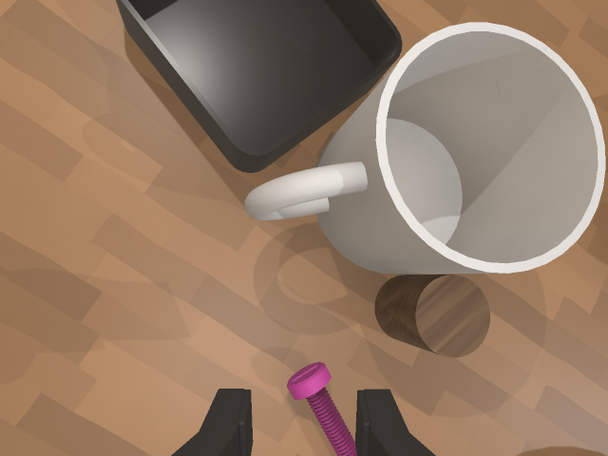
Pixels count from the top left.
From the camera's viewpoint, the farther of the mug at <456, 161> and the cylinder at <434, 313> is the mug.
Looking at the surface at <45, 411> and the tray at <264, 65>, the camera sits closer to the surface at <45, 411>.
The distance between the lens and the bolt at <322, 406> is 0.189 m.
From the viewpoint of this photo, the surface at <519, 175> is 0.182 m away.
